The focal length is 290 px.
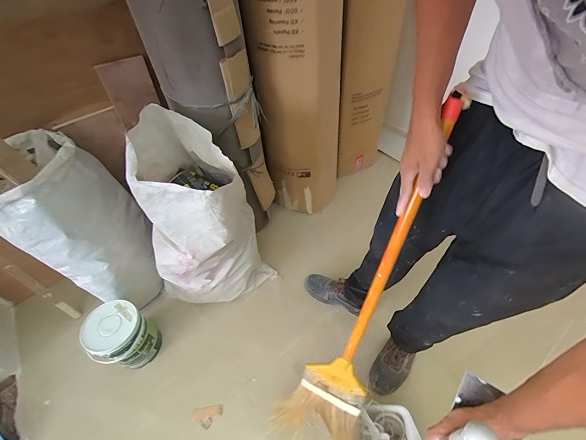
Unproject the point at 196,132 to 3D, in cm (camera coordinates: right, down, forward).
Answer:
(-29.9, -27.3, 89.4)

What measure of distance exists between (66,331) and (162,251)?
0.630 metres

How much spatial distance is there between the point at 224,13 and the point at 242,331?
1.059 meters

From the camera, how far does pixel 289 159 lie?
123.4 cm

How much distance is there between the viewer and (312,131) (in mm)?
1189

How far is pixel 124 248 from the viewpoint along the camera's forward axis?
0.999 metres

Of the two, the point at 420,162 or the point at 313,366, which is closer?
the point at 420,162

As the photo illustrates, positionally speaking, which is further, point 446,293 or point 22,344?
point 22,344

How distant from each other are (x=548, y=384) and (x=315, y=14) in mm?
987

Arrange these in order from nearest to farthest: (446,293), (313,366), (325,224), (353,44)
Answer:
1. (446,293)
2. (313,366)
3. (353,44)
4. (325,224)

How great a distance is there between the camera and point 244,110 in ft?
3.041

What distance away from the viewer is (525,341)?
1128 mm

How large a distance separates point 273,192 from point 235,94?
0.502 m

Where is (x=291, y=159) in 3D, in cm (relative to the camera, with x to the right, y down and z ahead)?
(-0.5, -26.0, 123.3)

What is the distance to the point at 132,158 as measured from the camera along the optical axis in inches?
27.94

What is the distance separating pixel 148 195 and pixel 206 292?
49.8 cm

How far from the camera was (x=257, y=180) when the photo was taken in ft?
3.869

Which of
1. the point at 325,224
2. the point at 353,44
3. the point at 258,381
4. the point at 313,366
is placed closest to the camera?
the point at 313,366

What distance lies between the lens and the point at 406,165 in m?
0.482

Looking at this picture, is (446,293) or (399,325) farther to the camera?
(399,325)

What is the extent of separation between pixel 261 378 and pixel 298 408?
0.743ft

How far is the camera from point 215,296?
1129 mm

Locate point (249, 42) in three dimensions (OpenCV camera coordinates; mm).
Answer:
(-141, -578, 935)
